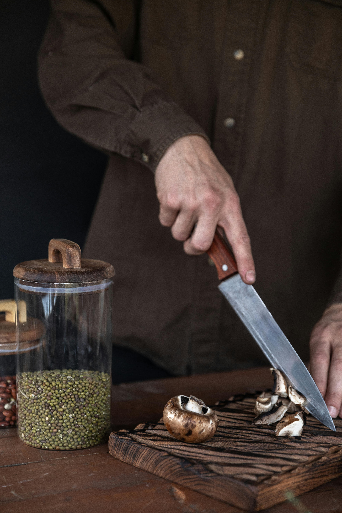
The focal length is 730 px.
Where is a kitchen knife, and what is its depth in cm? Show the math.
Location: (265, 330)
Opposite edges: (212, 244), (333, 430)
Size in the image = √((333 − 212)² + (430 − 244)²) = 222 px
Real size ≈ 25.4 cm
Depth = focal length × real size ÷ size in the image = 730 × 25.4 ÷ 222 = 83.5 cm
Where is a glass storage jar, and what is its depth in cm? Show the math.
Location: (65, 350)
Opposite edges: (64, 450), (67, 240)
Size in the image = √((67 − 64)² + (450 − 240)²) = 210 px
Real size ≈ 21.5 cm
Depth = focal length × real size ÷ size in the image = 730 × 21.5 ÷ 210 = 74.7 cm
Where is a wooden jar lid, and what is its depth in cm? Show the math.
Location: (64, 266)
Opposite edges: (14, 268), (112, 266)
Size in the image = √((112 − 14)² + (268 − 266)²) = 98 px
Real size ≈ 9.8 cm
Depth = focal length × real size ÷ size in the image = 730 × 9.8 ÷ 98 = 73.0 cm
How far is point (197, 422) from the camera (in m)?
0.697
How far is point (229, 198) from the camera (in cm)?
85.9
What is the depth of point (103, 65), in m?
0.993
